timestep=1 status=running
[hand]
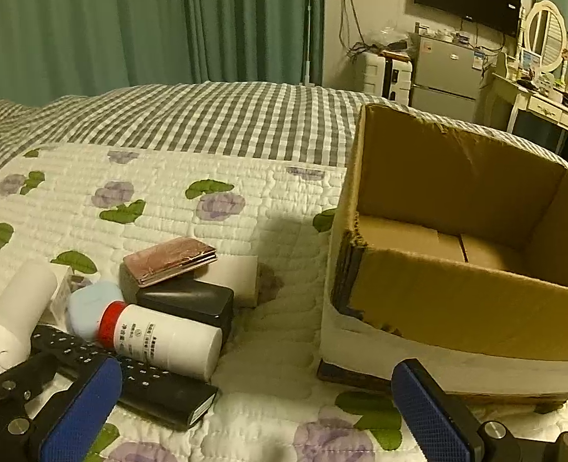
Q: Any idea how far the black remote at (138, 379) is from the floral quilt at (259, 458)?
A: 79mm
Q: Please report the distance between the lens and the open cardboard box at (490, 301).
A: 109mm
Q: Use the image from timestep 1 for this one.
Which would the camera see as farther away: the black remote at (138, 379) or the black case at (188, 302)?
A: the black case
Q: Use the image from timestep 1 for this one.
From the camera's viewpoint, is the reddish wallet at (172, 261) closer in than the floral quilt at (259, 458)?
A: no
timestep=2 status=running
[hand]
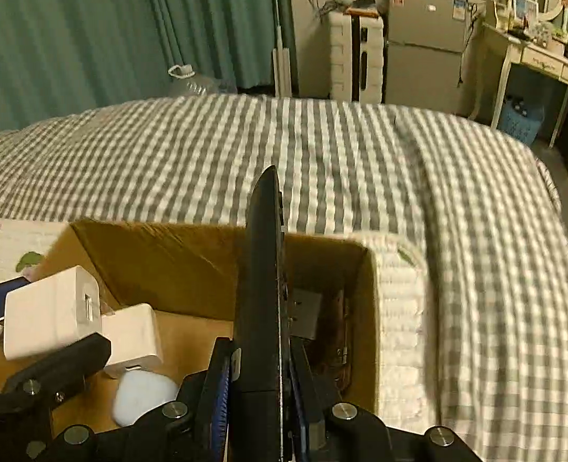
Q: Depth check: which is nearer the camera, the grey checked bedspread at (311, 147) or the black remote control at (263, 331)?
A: the black remote control
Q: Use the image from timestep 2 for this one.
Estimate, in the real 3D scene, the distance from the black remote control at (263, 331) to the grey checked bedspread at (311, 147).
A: 319mm
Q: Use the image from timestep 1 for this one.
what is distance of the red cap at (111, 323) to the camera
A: 178mm
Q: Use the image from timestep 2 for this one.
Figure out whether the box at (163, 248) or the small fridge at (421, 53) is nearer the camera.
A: the box
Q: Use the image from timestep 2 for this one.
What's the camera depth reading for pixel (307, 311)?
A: 203mm
